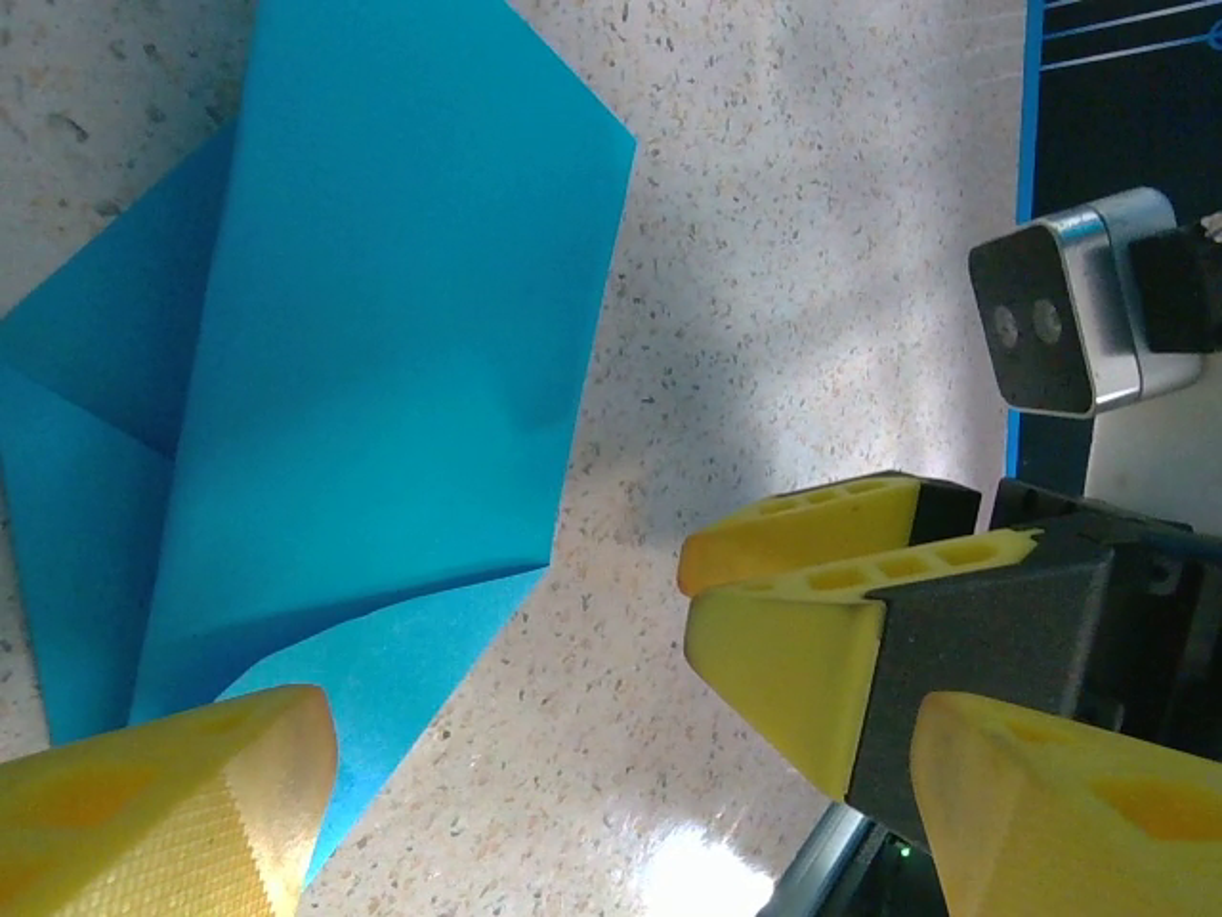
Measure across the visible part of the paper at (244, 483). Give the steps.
Actual size ~ 14.7 cm
Endpoints: (54, 736), (562, 64)
Size in the image = sqrt((562 - 54)**2 + (736 - 64)**2) = 842 px
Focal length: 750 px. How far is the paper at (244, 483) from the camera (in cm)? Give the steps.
Depth = focal length * actual size / size in the image = 750 * 14.7 / 842 = 13.1 cm
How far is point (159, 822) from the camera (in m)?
0.062
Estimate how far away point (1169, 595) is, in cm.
12.4
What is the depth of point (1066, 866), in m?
0.063
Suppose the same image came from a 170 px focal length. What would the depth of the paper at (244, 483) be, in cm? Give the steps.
Depth = focal length * actual size / size in the image = 170 * 14.7 / 842 = 3.0 cm
